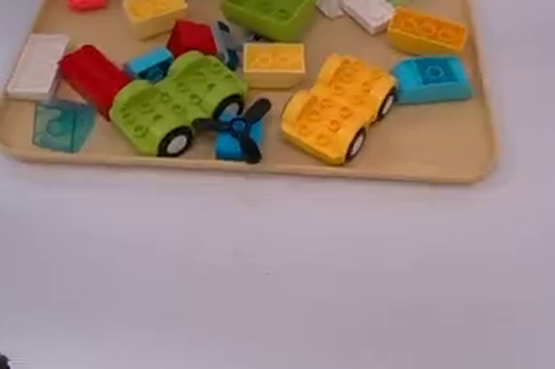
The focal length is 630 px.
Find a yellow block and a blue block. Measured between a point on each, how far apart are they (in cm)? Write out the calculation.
Yellow block: pixel (418, 34), depth: about 53.0 cm
Blue block: pixel (426, 79), depth: about 50.0 cm
Difference in the image plane: about 4.1 cm
Depth difference = 53.0 - 50.0 = 3.0 cm
Total distance = sqrt(difference in the image plane^2 + depth difference^2) = sqrt(4.1^2 + 3.0^2) = 5.1 cm
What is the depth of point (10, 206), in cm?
43.3
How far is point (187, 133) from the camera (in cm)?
45.4
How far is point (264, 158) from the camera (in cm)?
46.7
